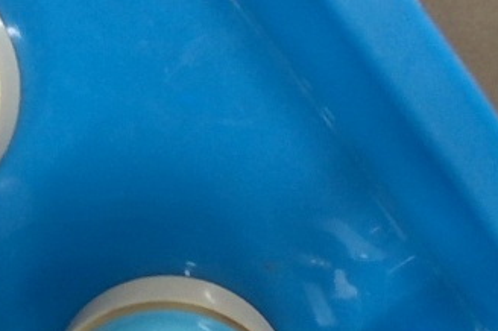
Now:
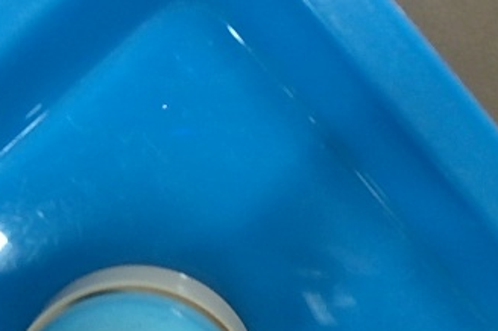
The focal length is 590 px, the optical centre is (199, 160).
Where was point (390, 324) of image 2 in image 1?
[161, 27]
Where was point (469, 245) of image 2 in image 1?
out of view
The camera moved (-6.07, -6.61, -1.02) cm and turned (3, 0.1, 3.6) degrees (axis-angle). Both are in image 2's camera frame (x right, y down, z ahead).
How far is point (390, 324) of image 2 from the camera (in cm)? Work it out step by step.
Match in image 1: (161, 27)
Lens distortion: small
Corrected for the turn = (161, 27) rotated by (-3, -0.1, -3.6) degrees = (153, 62)
Parallax in y = 62 - 324 = -262 px
Pixels from centre = 62 - 160 = -98 px
Depth = (focal length · move down - pixels from centre · move ahead) / parallax = (590 · (-6.61) - (-98) · (-1.02)) / (-262) = (-3899.9 - 99.96) / (-262) = -3999.86 / (-262) = 15.3 cm
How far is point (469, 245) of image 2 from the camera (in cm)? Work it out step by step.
Match in image 1: out of view, so can't triangulate
Estimated depth ≈ 13.1 cm
